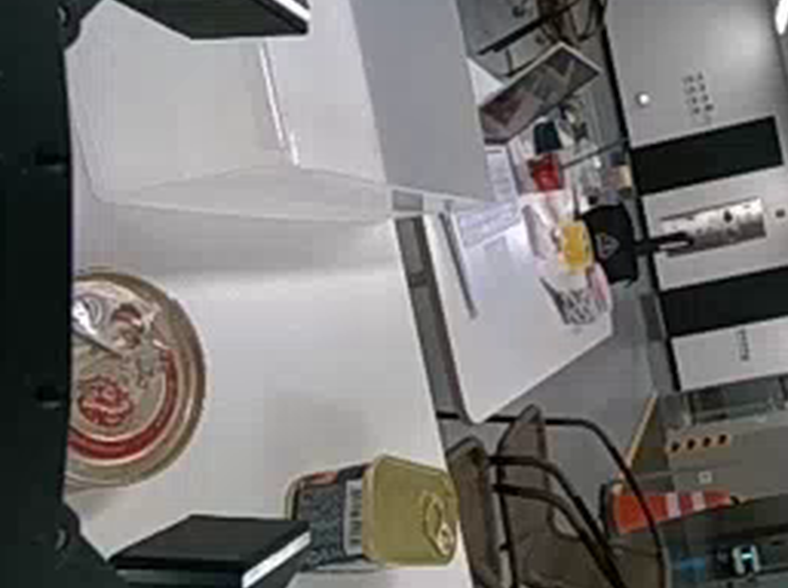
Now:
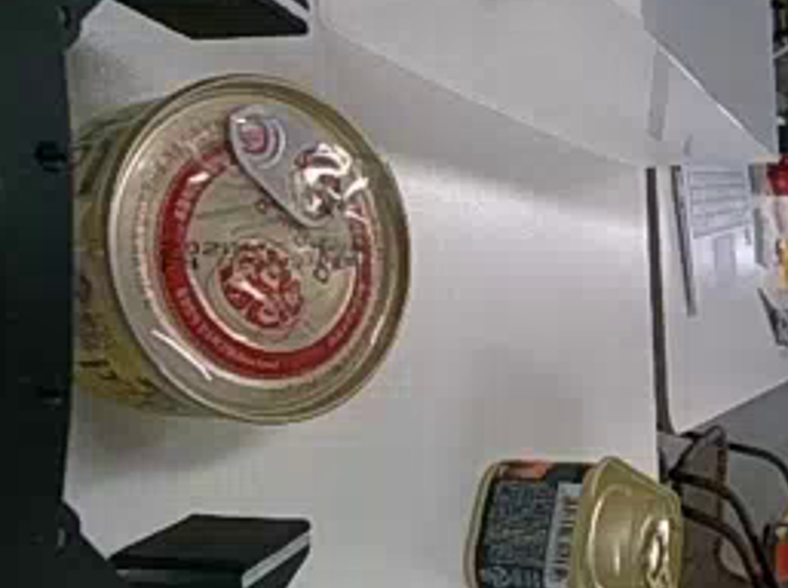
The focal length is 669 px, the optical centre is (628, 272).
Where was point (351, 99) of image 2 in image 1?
[130, 246]
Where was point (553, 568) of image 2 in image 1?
[349, 539]
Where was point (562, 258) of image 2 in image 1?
[327, 313]
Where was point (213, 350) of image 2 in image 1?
[82, 449]
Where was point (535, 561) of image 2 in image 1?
[336, 539]
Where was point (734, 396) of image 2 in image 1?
[529, 379]
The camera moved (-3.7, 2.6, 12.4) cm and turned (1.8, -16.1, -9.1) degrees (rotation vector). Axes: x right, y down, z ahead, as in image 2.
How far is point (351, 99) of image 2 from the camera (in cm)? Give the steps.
Match in image 1: (130, 246)
Lens distortion: small
With the camera's turn undone = (130, 246) rotated by (-1.8, 16.1, 9.1) degrees = (384, 216)
Disparity in y = 216 − 99 = 117 px
Pixels from centre = 216 − 272 = -56 px
Depth = (focal length × move down − pixels from centre × move ahead) / disparity = (669 × 2.6 − (-56) × 12.4) / 117 = (1739.4 − (-694.4)) / 117 = 2433.8 / 117 = 20.8 cm
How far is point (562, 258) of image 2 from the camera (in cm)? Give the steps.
Match in image 1: (327, 313)
Lens distortion: small
With the camera's turn undone = (327, 313) rotated by (-1.8, 16.1, 9.1) degrees = (528, 300)
Disparity in y = 300 − 258 = 42 px
Pixels from centre = 300 − 272 = 28 px
Depth = (focal length × move down − pixels from centre × move ahead) / disparity = (669 × 2.6 − 28 × 12.4) / 42 = (1739.4 − 347.2) / 42 = 1392.2 / 42 = 33.1 cm
